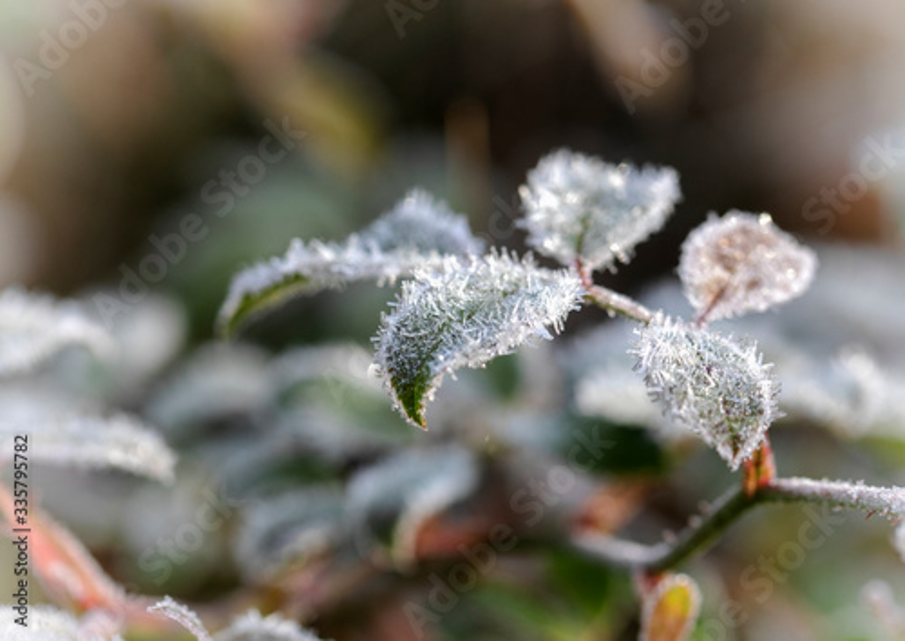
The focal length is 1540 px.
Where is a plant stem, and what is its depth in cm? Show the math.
Pixel: (610, 297)
Endpoints: (576, 270), (648, 321)
Apparent size = sqrt((648 - 576)^2 + (321 - 270)^2) = 88 px
Physical size ≈ 1.1 cm
Distance = focal length * physical size / apparent size = 1540 * 1.1 / 88 = 19.3 cm
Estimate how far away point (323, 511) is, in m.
0.27
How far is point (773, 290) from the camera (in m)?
0.20
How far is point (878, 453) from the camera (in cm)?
27.5
